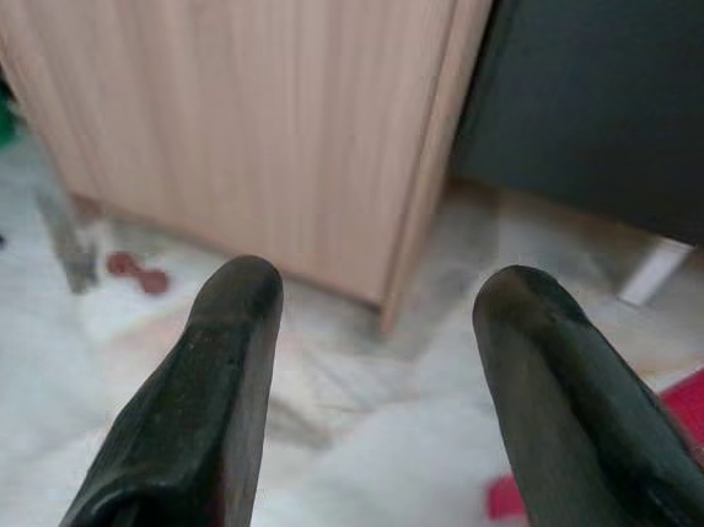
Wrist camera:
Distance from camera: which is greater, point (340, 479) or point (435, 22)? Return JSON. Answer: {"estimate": "point (340, 479)"}
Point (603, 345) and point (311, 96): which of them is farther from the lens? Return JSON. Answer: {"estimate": "point (311, 96)"}
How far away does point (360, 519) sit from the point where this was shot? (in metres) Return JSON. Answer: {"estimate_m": 0.591}
